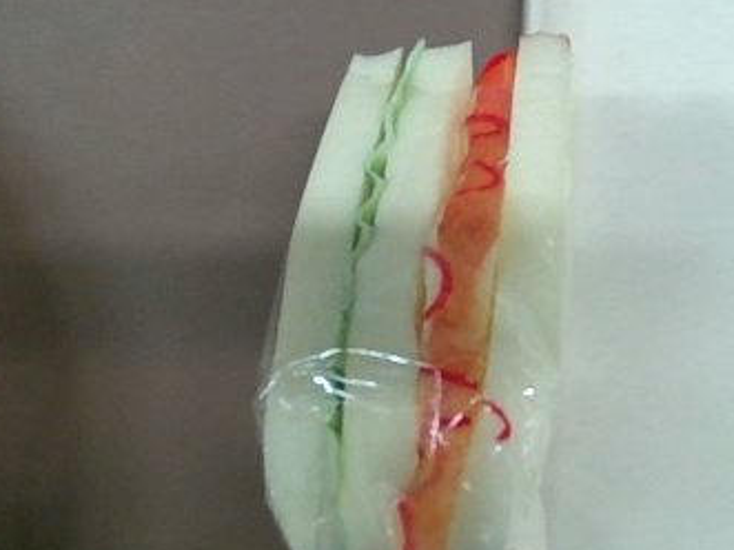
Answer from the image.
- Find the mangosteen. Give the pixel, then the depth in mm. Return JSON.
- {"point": null, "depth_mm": null}
